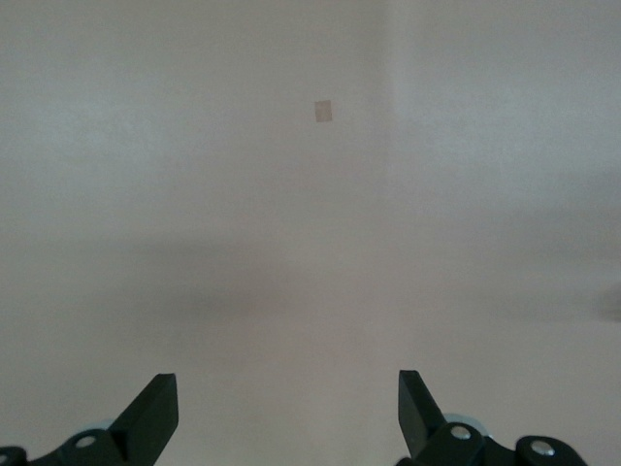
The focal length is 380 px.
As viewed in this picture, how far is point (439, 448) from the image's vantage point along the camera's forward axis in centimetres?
10.3

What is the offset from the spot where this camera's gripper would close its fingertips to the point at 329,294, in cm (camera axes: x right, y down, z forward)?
(3.5, 2.8, 42.5)

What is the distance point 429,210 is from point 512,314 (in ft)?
0.695

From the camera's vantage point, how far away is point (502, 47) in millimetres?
521

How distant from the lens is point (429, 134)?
54.5 cm

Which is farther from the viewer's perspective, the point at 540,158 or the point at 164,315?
the point at 164,315

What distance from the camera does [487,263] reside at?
1.875 feet

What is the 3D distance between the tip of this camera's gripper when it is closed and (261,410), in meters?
0.521

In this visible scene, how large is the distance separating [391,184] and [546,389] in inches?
16.41

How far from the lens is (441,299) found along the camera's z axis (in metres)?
0.583

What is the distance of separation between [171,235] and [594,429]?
0.749 meters

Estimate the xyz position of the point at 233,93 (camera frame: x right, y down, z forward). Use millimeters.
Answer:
(-117, -210, 548)

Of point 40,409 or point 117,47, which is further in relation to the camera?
point 40,409

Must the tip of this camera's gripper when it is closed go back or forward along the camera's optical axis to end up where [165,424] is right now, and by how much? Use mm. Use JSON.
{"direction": "back", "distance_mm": 26}

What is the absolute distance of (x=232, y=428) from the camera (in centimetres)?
63.5

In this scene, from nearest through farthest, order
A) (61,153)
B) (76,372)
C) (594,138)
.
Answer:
(594,138), (61,153), (76,372)

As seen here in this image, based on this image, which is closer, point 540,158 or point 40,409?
point 540,158

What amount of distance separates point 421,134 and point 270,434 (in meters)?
0.543

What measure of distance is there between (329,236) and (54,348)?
1.632 ft

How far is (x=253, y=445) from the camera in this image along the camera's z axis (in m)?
0.638

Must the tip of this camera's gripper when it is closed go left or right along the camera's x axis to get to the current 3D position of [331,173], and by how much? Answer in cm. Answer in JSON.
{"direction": "right", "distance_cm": 3.7}

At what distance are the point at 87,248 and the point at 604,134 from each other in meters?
0.795

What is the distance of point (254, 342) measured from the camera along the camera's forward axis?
1.995 feet

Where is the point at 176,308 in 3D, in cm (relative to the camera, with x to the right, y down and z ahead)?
(-22.2, 11.4, 60.5)

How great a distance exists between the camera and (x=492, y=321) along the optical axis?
0.586 meters

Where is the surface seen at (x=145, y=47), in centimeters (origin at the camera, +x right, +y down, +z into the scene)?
(-24.5, -27.6, 54.2)

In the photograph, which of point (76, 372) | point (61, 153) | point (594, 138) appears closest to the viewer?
point (594, 138)
